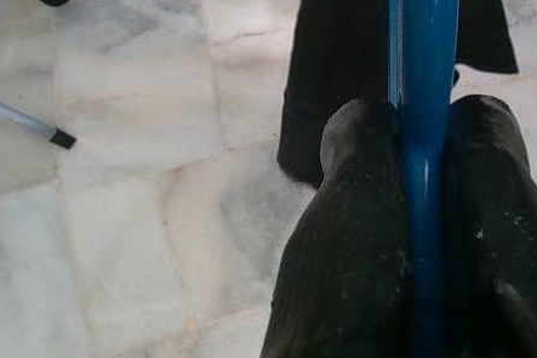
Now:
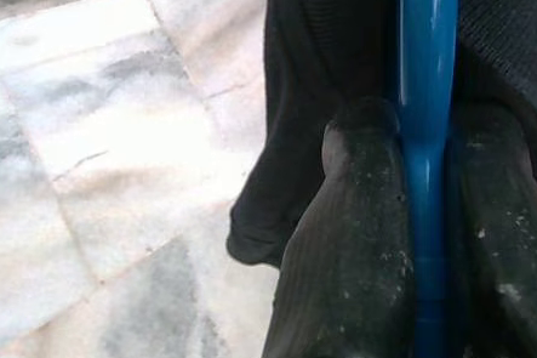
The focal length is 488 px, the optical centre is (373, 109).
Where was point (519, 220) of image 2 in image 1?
on the gripper
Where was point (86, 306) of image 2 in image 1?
[212, 165]
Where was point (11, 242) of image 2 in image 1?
[168, 88]
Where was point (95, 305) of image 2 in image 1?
[219, 166]
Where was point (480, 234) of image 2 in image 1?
on the gripper
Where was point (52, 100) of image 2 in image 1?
out of view
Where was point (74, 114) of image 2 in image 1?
out of view
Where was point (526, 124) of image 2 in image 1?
on the gripper
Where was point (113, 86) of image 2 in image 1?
out of view
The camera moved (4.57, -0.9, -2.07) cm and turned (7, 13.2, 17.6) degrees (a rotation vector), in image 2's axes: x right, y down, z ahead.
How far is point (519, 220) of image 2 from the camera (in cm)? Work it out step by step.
In image 1: it moves with the camera, so can't triangulate
Depth ≈ 6.3 cm
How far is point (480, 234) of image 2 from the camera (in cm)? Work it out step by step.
In image 1: it moves with the camera, so can't triangulate
Depth ≈ 6.2 cm
